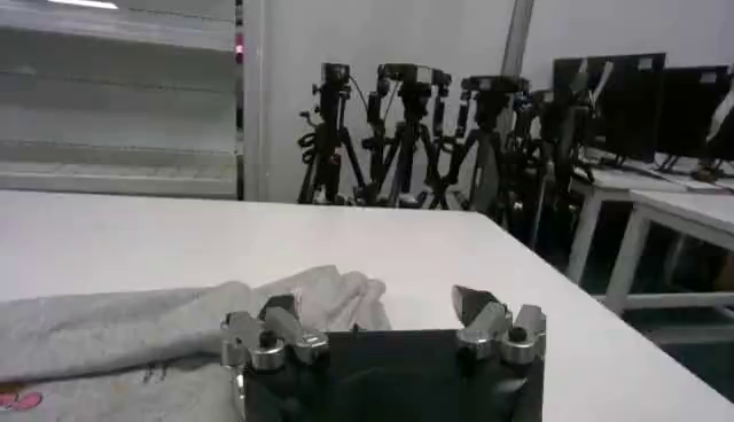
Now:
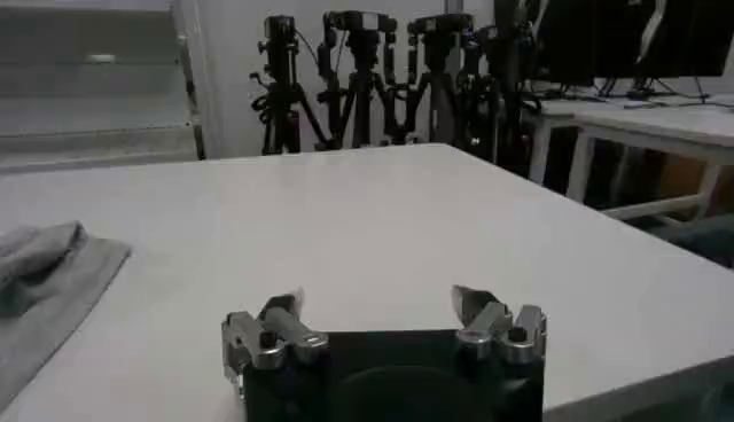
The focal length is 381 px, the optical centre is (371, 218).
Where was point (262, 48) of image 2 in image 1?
[315, 90]
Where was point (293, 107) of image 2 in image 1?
[336, 150]
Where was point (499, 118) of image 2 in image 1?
[547, 182]
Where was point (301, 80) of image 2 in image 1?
[348, 125]
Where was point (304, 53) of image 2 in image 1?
[355, 99]
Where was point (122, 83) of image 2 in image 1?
[182, 108]
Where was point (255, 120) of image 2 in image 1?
[299, 157]
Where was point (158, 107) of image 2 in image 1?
[211, 133]
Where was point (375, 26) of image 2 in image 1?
[429, 80]
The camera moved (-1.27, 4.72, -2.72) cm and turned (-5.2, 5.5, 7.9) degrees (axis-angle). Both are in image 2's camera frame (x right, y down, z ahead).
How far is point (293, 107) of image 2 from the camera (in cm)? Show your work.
Same point in image 1: (336, 150)
Lens distortion: small
Corrected for the turn = (336, 150) rotated by (5.2, -5.5, -7.9) degrees = (286, 121)
Shift in y = 121 - 107 = 14 px
Pixels from centre = 121 - 218 = -97 px
Depth = (focal length * move down - pixels from centre * move ahead) / shift = (381 * 4.72 - (-97) * (-2.72)) / 14 = (1798.32 - 263.84) / 14 = 1534.48 / 14 = 109.6 cm
